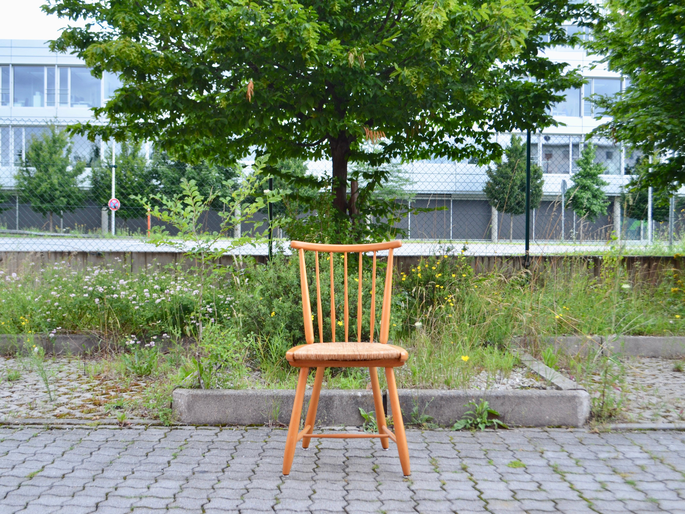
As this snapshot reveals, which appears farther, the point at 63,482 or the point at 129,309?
the point at 129,309

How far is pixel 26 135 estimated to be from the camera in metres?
20.5

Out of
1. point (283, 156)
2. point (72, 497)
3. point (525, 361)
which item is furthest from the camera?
point (283, 156)

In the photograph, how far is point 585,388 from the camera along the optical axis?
11.8 feet

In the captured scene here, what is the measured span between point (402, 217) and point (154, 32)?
3.27 m

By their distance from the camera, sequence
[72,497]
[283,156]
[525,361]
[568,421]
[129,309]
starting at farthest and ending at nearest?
[283,156] → [129,309] → [525,361] → [568,421] → [72,497]

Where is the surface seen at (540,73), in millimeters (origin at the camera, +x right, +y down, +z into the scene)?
(2221, -2054, 5939)

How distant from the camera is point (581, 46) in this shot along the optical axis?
737cm

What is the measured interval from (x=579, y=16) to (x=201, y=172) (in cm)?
1488

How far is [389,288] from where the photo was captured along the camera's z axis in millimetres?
2857

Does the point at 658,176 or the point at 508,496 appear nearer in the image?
the point at 508,496

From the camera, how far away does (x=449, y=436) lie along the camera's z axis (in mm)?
3079

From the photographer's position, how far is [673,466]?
262cm

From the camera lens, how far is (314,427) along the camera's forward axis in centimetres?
318

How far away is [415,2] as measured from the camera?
15.4 ft

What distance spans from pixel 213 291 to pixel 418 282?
6.67 feet

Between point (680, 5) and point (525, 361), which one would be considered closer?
point (525, 361)

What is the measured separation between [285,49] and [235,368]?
2783mm

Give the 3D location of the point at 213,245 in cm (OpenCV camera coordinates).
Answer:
(-123, -11, 508)

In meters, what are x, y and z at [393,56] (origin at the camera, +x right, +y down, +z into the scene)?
(0.49, -1.90, 5.03)

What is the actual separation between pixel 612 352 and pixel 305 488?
108 inches

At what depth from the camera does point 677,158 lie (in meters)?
6.28

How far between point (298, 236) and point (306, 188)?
2125 millimetres
